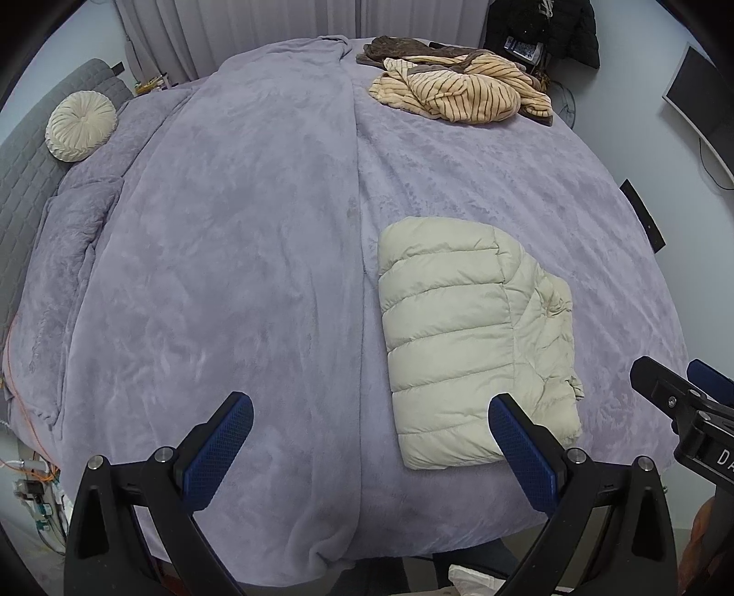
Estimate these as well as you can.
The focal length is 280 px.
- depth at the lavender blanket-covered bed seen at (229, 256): 38.2 centimetres.
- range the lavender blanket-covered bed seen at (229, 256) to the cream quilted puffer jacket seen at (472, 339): 35.1 centimetres.
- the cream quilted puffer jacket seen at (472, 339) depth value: 23.6 centimetres.
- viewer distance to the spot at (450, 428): 22.2 centimetres.
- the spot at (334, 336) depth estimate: 34.5 centimetres.
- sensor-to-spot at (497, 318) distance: 24.0 centimetres.
